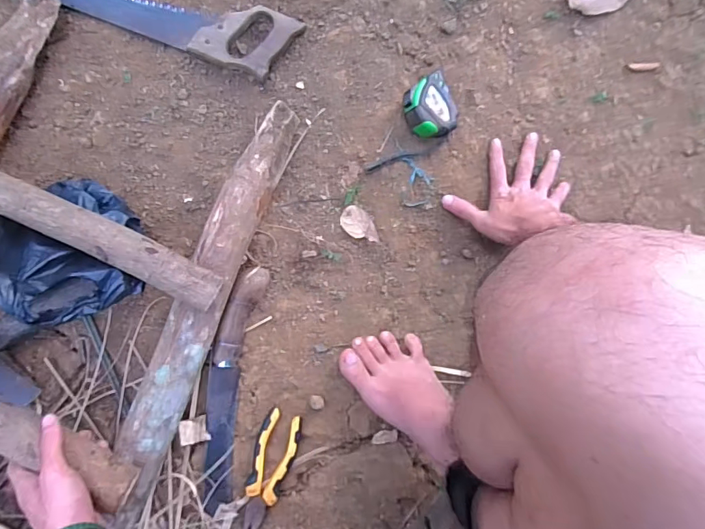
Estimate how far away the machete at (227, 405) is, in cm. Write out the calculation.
Endpoints: (251, 266), (208, 514)
Actual size ≈ 31.6 cm
Apparent size = √((251 - 208)² + (514 - 266)²) = 252 px
Focal length ≈ 460 px
Distance from the camera = focal length × actual size / apparent size = 460 × 31.6 / 252 = 57.7 cm
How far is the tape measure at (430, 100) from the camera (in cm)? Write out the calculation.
Endpoints: (422, 77), (444, 136)
Actual size ≈ 8.5 cm
Apparent size = √((444 - 422)² + (136 - 77)²) = 63 px
Distance from the camera = focal length × actual size / apparent size = 460 × 8.5 / 63 = 62.1 cm
